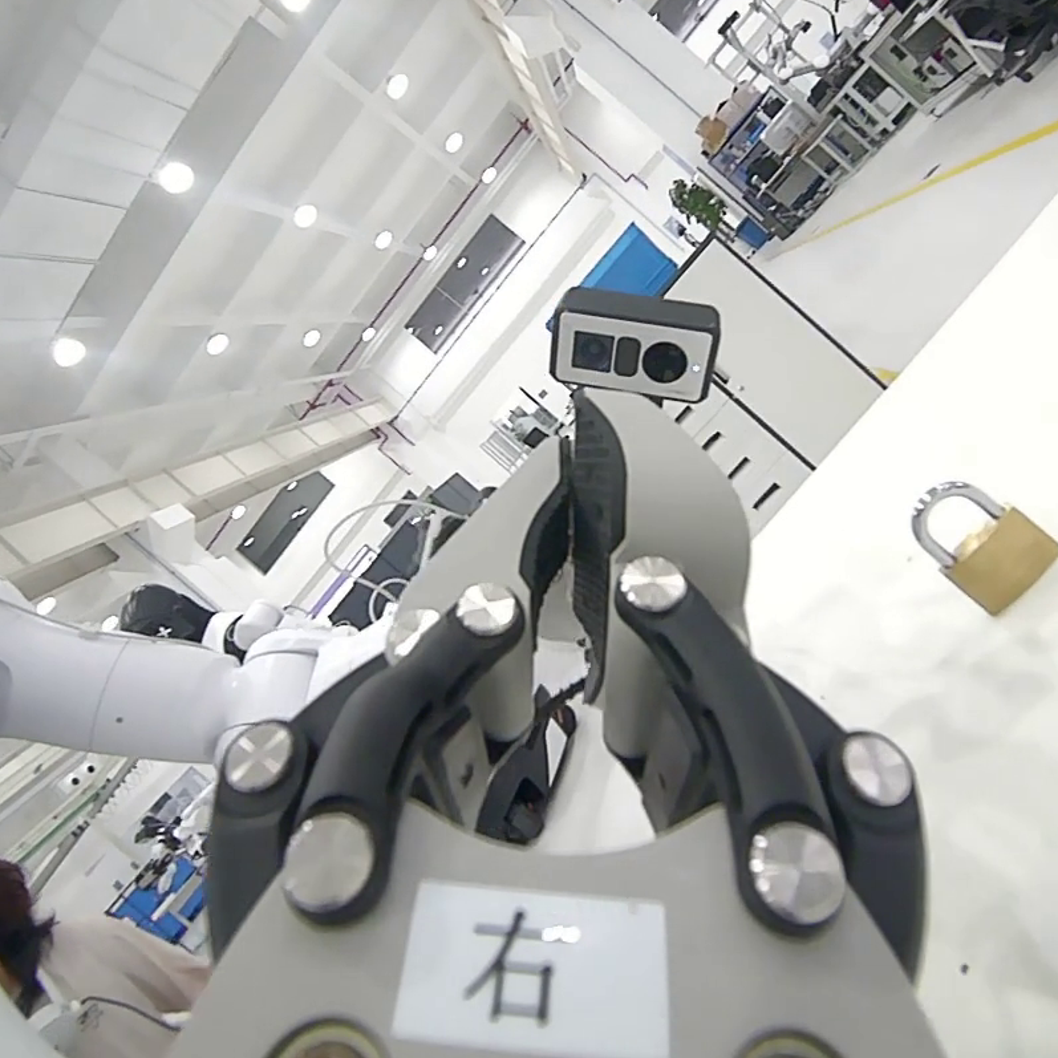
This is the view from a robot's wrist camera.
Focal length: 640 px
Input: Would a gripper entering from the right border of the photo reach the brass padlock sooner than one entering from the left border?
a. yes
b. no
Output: a
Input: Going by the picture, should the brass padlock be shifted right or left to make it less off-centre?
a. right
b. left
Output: b
